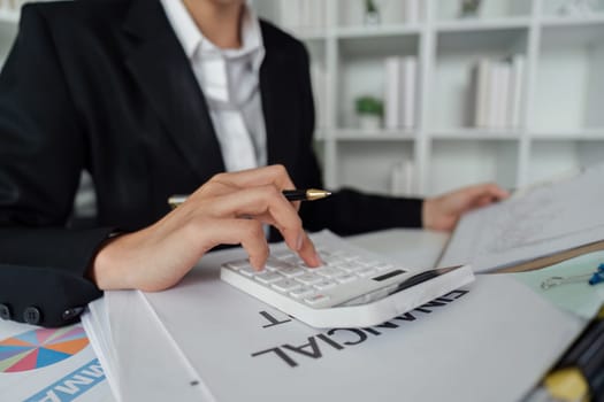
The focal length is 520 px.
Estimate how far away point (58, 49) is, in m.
0.923
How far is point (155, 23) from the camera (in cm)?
101.0
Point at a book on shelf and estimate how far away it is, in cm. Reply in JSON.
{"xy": [497, 92], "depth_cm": 173.8}
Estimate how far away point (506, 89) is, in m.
1.724
